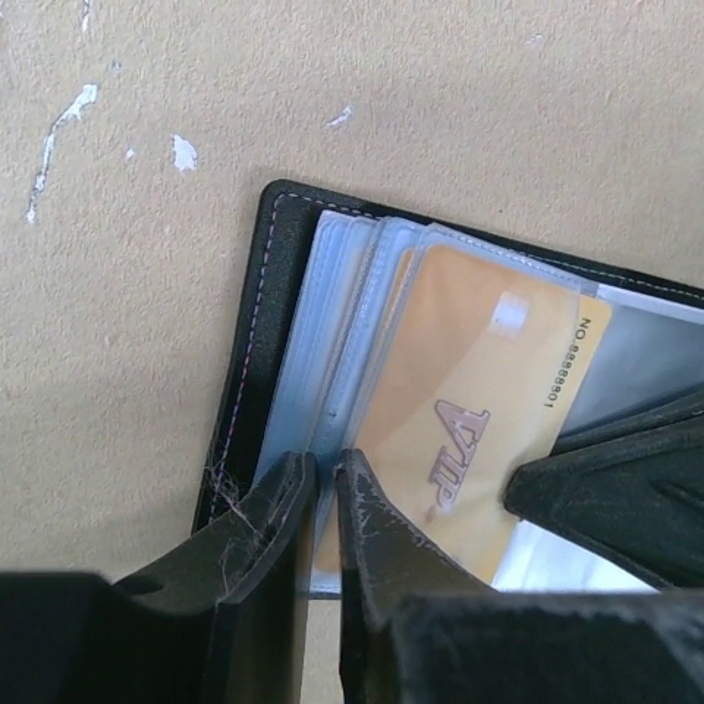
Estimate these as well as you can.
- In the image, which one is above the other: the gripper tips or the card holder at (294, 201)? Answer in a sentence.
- In the image, the card holder at (294, 201) is above the gripper tips.
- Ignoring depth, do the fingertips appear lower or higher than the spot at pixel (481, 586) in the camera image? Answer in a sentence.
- In the camera image, the fingertips appear higher than the spot at pixel (481, 586).
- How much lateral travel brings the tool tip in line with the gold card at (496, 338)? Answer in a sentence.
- I'd say 4 cm to the right.
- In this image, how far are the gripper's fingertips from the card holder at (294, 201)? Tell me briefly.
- 6 cm from the fingertips.
